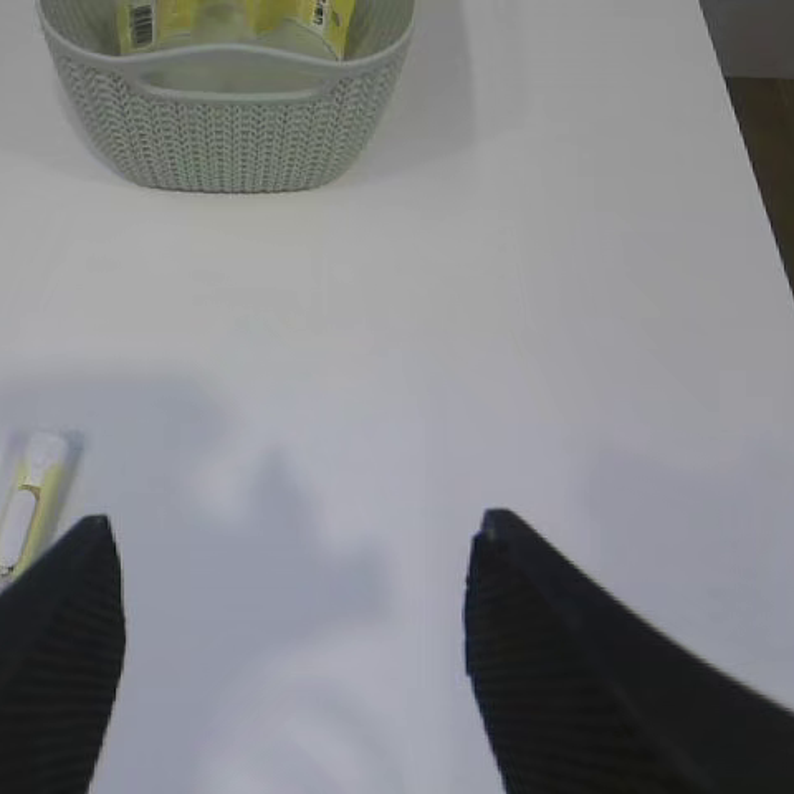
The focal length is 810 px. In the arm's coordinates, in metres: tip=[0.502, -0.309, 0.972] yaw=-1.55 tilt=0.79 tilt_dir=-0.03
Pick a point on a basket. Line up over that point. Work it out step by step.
Basket: pixel (205, 141)
Spot straight below the gripper: (256, 620)
Error right in the image ≈ -0.022 m
Error up in the image ≈ 0.189 m
Image right, in the arm's axes = (cos(yaw), sin(yaw)) = (cos(-1.55), sin(-1.55)) = (0.021, -1.000)
Image up, in the arm's axes = (-sin(yaw), cos(yaw)) = (1.000, 0.021)
Move = error right · image right + error up · image up = -0.022 · (0.021, -1.000) + 0.189 · (1.000, 0.021) = (0.189, 0.026) m
New position = tip + move = (0.502, -0.309) + (0.189, 0.026) = (0.691, -0.283) m
Length of the move = √(0.189² + 0.026²) = 0.191 m
Already lined up (within 0.02 m)? 0.191 ≥ 0.02, so no
